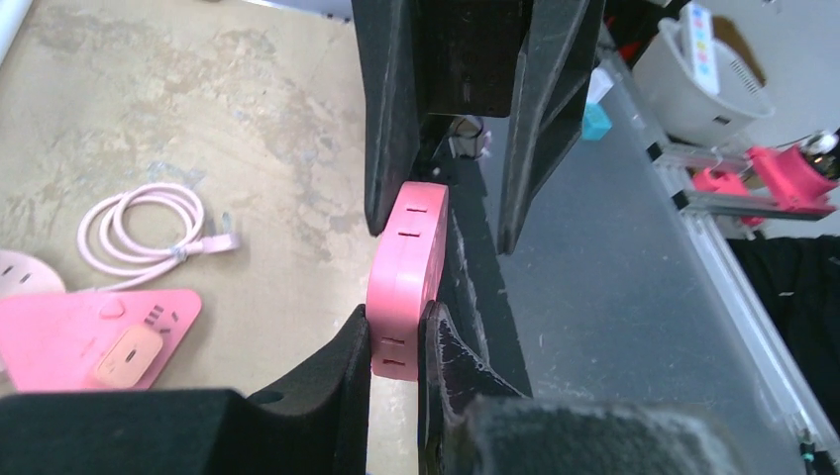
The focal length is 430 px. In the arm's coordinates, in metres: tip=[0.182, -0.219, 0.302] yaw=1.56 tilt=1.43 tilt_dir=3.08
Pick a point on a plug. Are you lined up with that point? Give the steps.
Plug: pixel (223, 240)
Spot straight below the gripper: (403, 310)
Offset right in the picture ≈ -0.118 m
Offset up in the picture ≈ 0.164 m
Picture right, in the arm's axes = (cos(yaw), sin(yaw)) = (cos(1.56), sin(1.56)) = (0.011, 1.000)
Picture up, in the arm's axes = (-sin(yaw), cos(yaw)) = (-1.000, 0.011)
Move = offset right × picture right + offset up × picture up = -0.118 × (0.011, 1.000) + 0.164 × (-1.000, 0.011) = (-0.165, -0.116) m
Target = tip + move = (0.182, -0.219) + (-0.165, -0.116) = (0.017, -0.335) m
Distance to move = √((-0.165)² + (-0.116)²) = 0.202 m
Lined up (within 0.02 m)? 0.202 ≥ 0.02, so no
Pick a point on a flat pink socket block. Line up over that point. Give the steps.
Flat pink socket block: pixel (406, 257)
Spot straight below the gripper: (403, 310)
Offset right in the picture ≈ -0.006 m
Offset up in the picture ≈ 0.006 m
Picture right, in the arm's axes = (cos(yaw), sin(yaw)) = (cos(1.56), sin(1.56)) = (0.011, 1.000)
Picture up, in the arm's axes = (-sin(yaw), cos(yaw)) = (-1.000, 0.011)
Move = offset right × picture right + offset up × picture up = -0.006 × (0.011, 1.000) + 0.006 × (-1.000, 0.011) = (-0.006, -0.006) m
Target = tip + move = (0.182, -0.219) + (-0.006, -0.006) = (0.176, -0.225) m
Distance to move = √((-0.006)² + (-0.006)²) = 0.008 m
Lined up already (within 0.02 m)? 0.008 < 0.02, so yes
